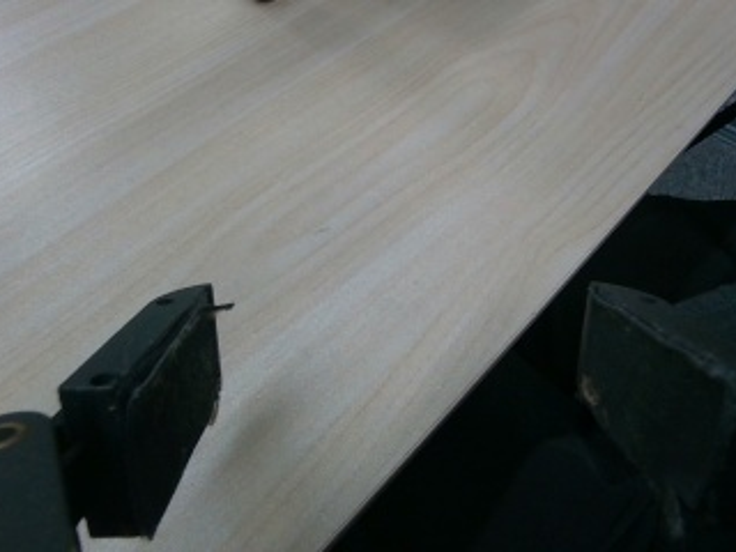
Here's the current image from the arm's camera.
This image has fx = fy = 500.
[INFO] proximity winner the point at (132, 267) vs the point at (403, 111): The point at (132, 267)
[INFO] sensor-to-point at (286, 348) distance: 12.0 cm
[INFO] depth to the point at (224, 187): 14.6 cm
[INFO] Euclidean the point at (224, 187)–the point at (132, 267): 3.5 cm
[INFO] the point at (608, 56) distance from lens: 18.3 cm
[INFO] lens-to-point at (118, 442) distance: 6.0 cm
[INFO] camera range to the point at (295, 265): 13.3 cm
